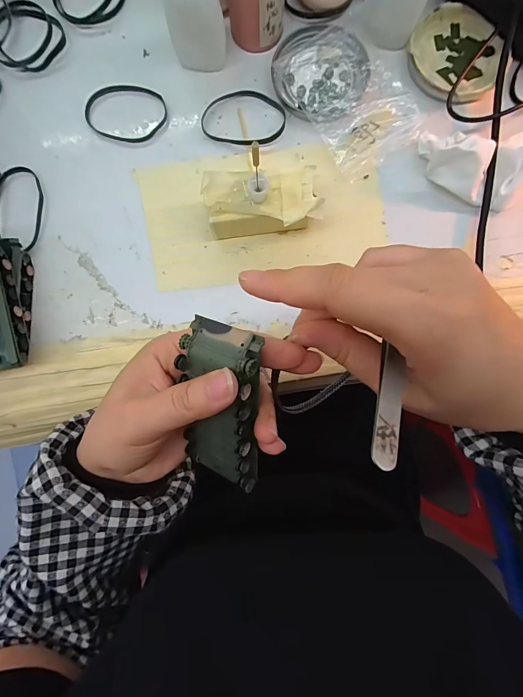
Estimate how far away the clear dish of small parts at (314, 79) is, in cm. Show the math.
Endpoints: (271, 73), (370, 73)
Real size ~ 8.2 cm
Size in pixels = 370 - 271 = 99 px
Focal length ~ 340 px
Distance from the camera = focal length * real size / size in pixels = 340 * 8.2 / 99 = 28.2 cm
